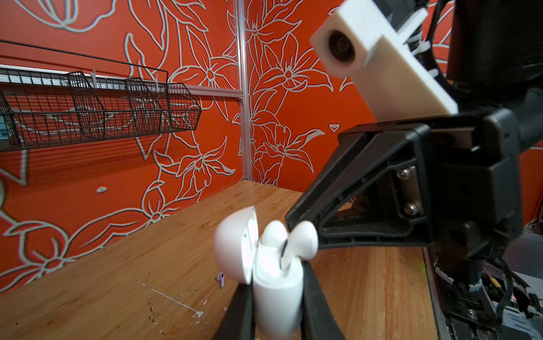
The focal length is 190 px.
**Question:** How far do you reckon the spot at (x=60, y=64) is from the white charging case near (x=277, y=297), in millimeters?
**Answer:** 637

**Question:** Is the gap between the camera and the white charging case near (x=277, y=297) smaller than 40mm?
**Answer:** No.

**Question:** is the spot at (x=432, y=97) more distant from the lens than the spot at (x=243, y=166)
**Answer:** No.

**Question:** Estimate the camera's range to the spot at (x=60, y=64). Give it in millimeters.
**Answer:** 416

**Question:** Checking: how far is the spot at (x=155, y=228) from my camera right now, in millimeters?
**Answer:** 574

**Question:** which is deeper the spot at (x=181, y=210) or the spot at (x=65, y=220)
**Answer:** spot at (x=181, y=210)

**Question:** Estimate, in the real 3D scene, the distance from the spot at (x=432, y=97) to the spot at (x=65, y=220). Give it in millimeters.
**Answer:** 709

